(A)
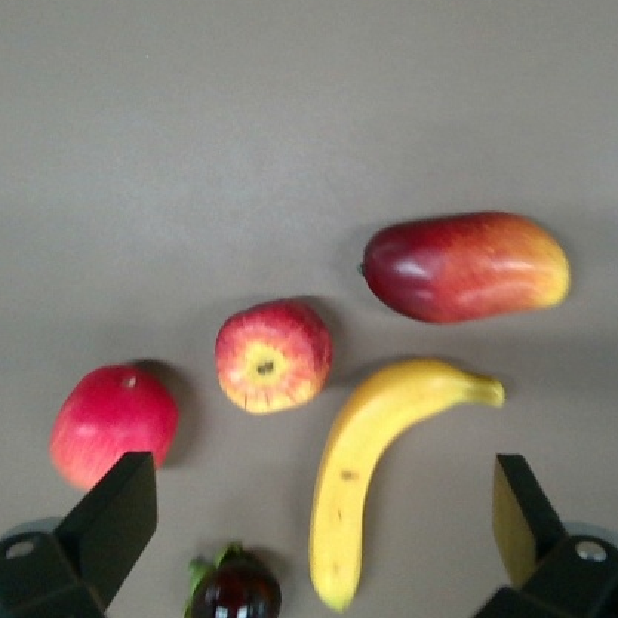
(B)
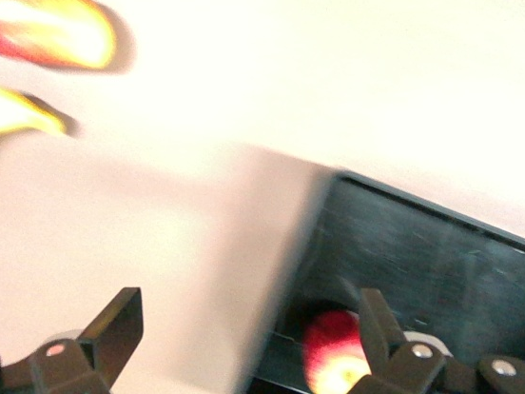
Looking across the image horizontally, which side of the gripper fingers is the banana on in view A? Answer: right
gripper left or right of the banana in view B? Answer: right
